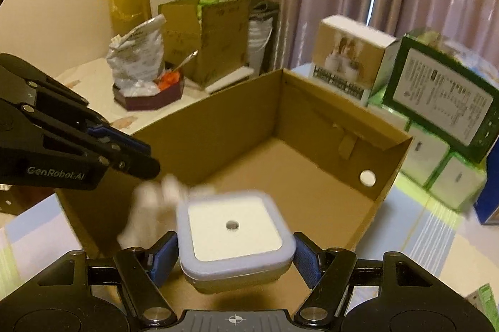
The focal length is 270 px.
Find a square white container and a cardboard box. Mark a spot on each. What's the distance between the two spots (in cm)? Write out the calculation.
Square white container: pixel (236, 240), depth ≈ 12.7 cm
Cardboard box: pixel (276, 133), depth ≈ 44.8 cm
Gap across the image ≈ 12.2 cm
Depth gap = 44.8 − 12.7 = 32.1 cm
Total distance = √(gap across the image² + depth gap²) = √(12.2² + 32.1²) = 34.3 cm
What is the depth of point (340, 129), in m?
0.346
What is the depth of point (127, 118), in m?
0.954
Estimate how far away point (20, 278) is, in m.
0.241
